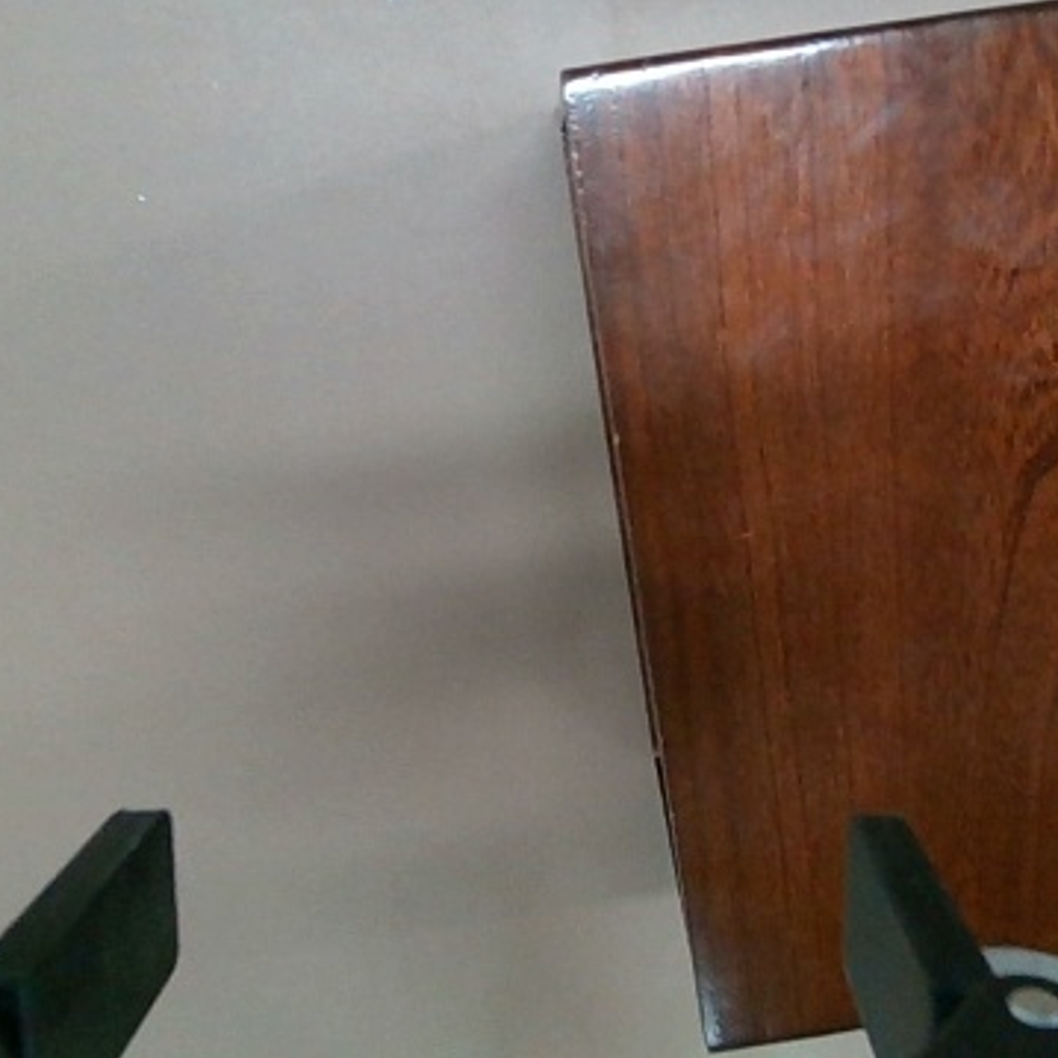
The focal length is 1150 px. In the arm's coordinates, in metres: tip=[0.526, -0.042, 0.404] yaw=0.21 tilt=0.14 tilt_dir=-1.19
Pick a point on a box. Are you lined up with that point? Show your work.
Box: at (1018, 458)
Where the gripper would land: (542, 351)
Offset right in the picture ≈ 0.155 m
Offset up in the picture ≈ -0.002 m
Picture right, in the arm's axes = (cos(yaw), sin(yaw)) = (cos(0.21), sin(0.21)) = (0.978, 0.208)
Picture up, in the arm's axes = (-sin(yaw), cos(yaw)) = (-0.208, 0.978)
Move = offset right * picture right + offset up * picture up = 0.155 * (0.978, 0.208) + (-0.002) * (-0.208, 0.978) = (0.152, 0.030) m
New position = tip + move = (0.526, -0.042) + (0.152, 0.030) = (0.678, -0.012) m
Distance to move = sqrt(0.152^2 + 0.030^2) = 0.155 m
Lined up (within 0.02 m)? 0.155 >= 0.02, so no
